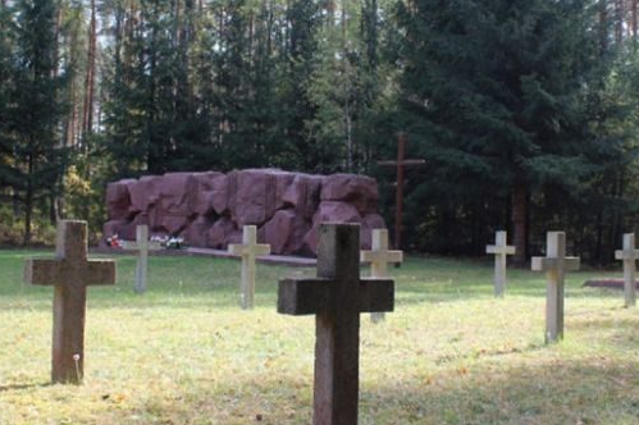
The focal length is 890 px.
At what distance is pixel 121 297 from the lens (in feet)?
39.5

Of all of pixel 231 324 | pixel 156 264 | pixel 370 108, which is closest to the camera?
pixel 231 324

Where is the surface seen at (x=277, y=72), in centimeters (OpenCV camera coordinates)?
(-153, -508, 3207)

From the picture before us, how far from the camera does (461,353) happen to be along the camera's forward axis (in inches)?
296

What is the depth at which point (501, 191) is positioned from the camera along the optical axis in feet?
76.4

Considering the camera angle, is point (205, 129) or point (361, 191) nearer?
point (361, 191)

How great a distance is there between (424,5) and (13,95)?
13994 mm

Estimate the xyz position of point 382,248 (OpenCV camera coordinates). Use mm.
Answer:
(698, 402, 9911)

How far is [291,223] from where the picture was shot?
2163 cm

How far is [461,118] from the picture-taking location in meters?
23.1

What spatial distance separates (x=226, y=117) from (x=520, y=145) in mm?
13368

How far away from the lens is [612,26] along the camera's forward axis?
1170 inches

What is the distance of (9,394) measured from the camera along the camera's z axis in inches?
213

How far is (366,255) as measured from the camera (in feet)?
32.2

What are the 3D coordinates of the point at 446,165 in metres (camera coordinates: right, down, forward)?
(3.27, -1.21, 22.97)

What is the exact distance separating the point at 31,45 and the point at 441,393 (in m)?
27.3

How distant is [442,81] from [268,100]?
30.0 feet

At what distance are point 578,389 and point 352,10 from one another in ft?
87.0

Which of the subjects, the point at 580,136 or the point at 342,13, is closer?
the point at 580,136

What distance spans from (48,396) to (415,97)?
21.0 meters

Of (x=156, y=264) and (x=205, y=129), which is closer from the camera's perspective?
(x=156, y=264)

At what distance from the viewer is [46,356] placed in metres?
6.83

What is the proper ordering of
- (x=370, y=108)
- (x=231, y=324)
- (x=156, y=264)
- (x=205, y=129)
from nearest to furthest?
(x=231, y=324), (x=156, y=264), (x=370, y=108), (x=205, y=129)
